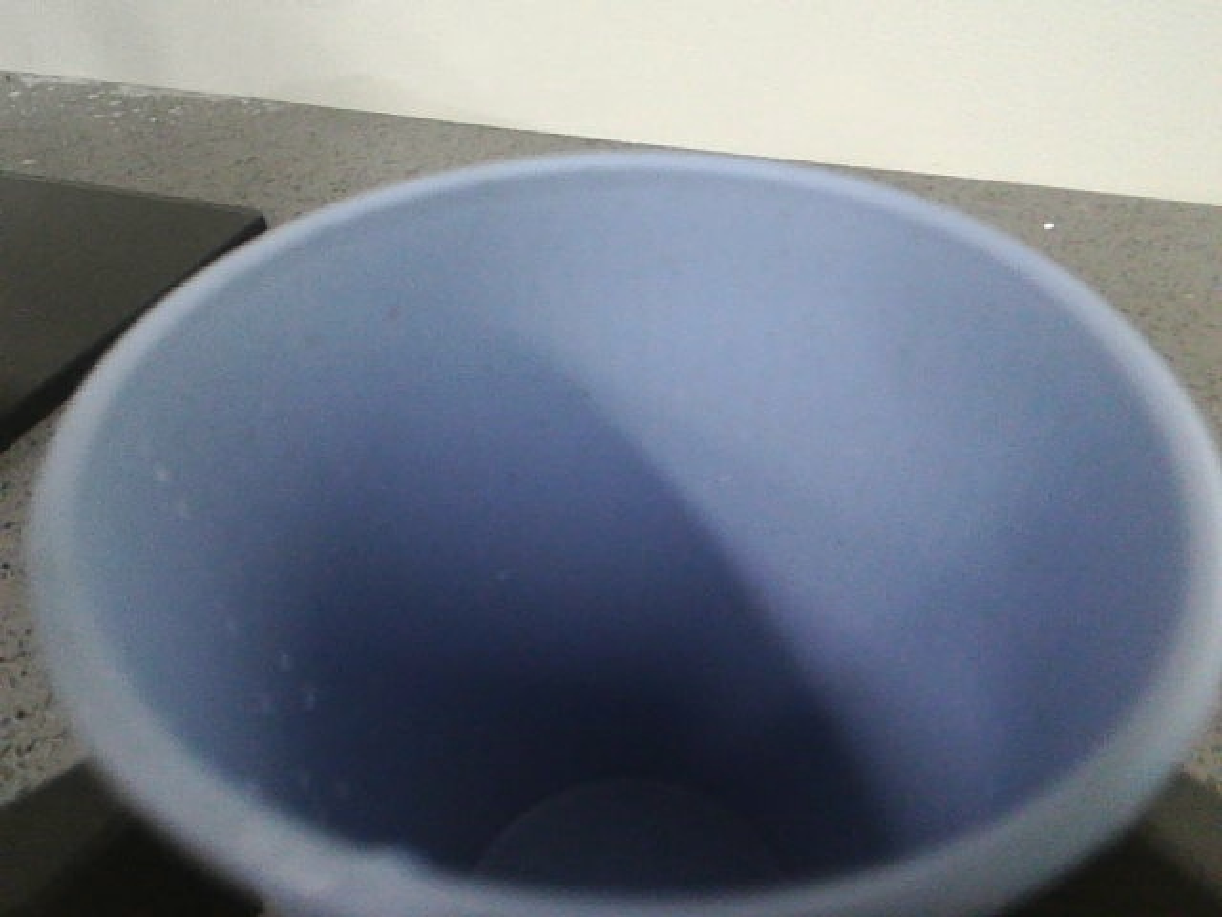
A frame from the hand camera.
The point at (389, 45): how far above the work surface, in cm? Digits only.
2.9

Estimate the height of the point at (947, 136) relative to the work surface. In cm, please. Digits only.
1.6

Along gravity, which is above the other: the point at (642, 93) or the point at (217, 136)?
point at (642, 93)

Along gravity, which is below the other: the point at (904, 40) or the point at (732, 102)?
point at (732, 102)

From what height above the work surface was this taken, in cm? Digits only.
15.3

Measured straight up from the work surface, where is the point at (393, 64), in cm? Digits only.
2.2

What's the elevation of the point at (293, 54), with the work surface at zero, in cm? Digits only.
2.2

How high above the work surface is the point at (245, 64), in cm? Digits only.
1.5

